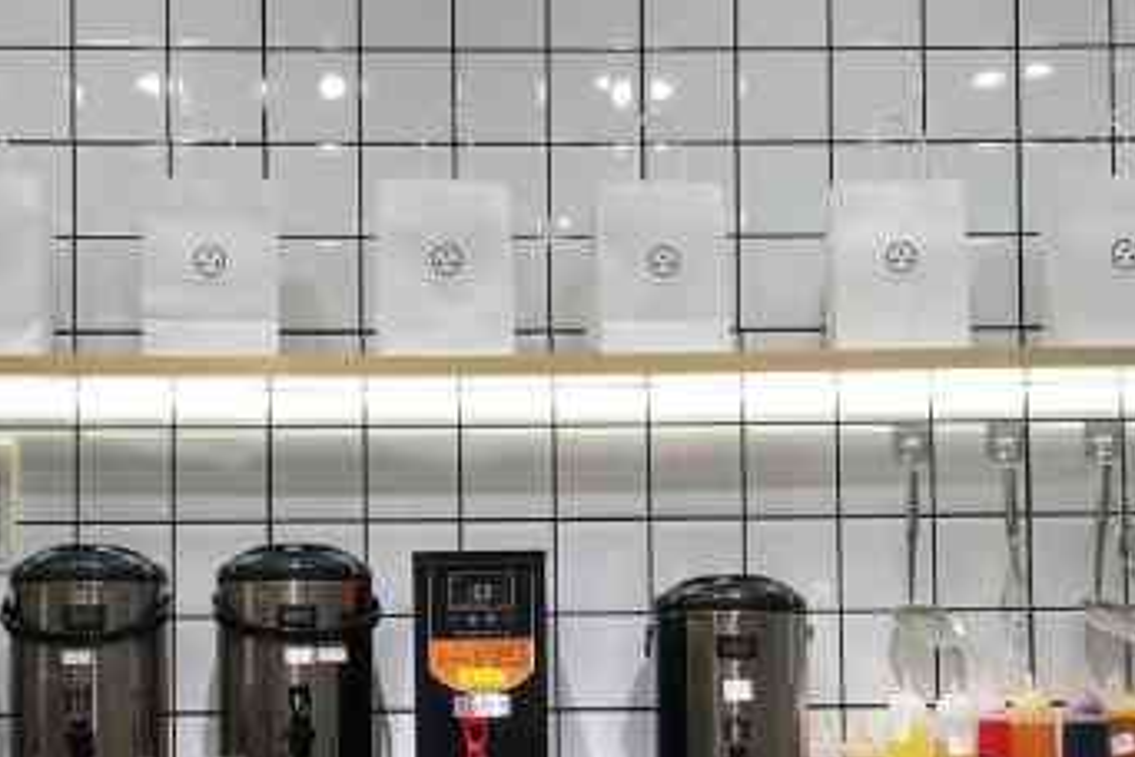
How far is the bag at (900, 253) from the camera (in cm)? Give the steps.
Edges: (900, 174), (900, 353)
Physical span ≈ 28.2 cm
Span in pixels = 353 − 174 = 179 px
Focal length ≈ 2320 px
Depth = focal length × physical span / span in pixels = 2320 × 28.2 / 179 = 365.5 cm
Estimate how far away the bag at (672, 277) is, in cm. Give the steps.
Edges: (662, 178), (662, 354)
Physical span ≈ 27.2 cm
Span in pixels = 354 − 178 = 176 px
Depth = focal length × physical span / span in pixels = 2320 × 27.2 / 176 = 358.5 cm
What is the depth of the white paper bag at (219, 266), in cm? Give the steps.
Edges: (210, 174), (210, 358)
Physical span ≈ 28.5 cm
Span in pixels = 358 − 174 = 184 px
Depth = focal length × physical span / span in pixels = 2320 × 28.5 / 184 = 359.3 cm
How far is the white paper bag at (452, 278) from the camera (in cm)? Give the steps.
Edges: (444, 178), (444, 358)
Physical span ≈ 28.0 cm
Span in pixels = 358 − 178 = 180 px
Depth = focal length × physical span / span in pixels = 2320 × 28.0 / 180 = 360.9 cm
